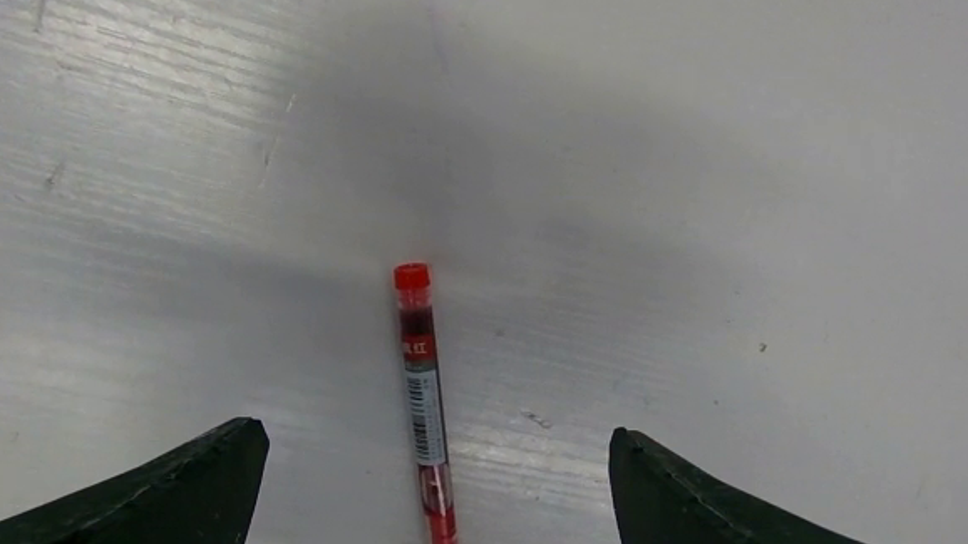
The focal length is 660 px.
**Question:** How far does the TCP still need to travel forward to reach the level of the red pen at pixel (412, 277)?
A. 7.5 centimetres B. 4.6 centimetres
**Answer:** B.

